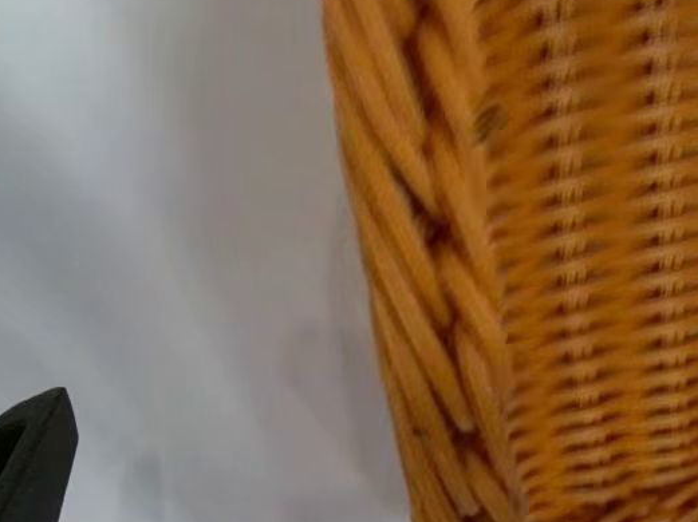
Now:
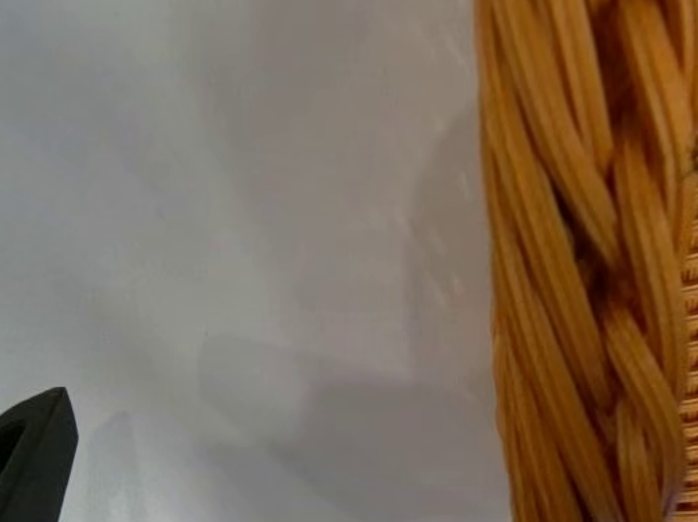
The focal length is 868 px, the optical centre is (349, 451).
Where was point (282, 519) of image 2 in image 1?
out of view
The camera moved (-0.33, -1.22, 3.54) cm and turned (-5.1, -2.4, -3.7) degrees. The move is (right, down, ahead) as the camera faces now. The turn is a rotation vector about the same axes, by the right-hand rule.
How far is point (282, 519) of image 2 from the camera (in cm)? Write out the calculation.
Match in image 1: out of view, so can't triangulate
Depth by eye ≈ 17.6 cm
